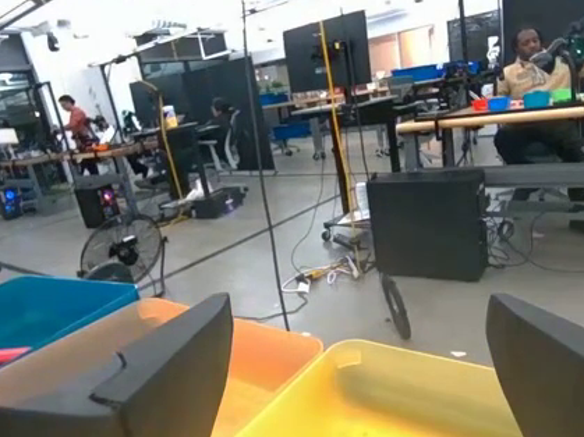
Q1. Up or down relative to the camera picture to get the arm pointing at the yellow tray at pixel x=393, y=415?
A. up B. down
A1. B.

Q2. Side of the yellow tray at pixel x=393, y=415 with respect to the end effector: left or right?
A. right B. left
A2. A.

Q3. Camera-to-yellow tray at pixel x=393, y=415 range?
A. 34.6 centimeters B. 161.3 centimeters C. 74.7 centimeters
A3. A.

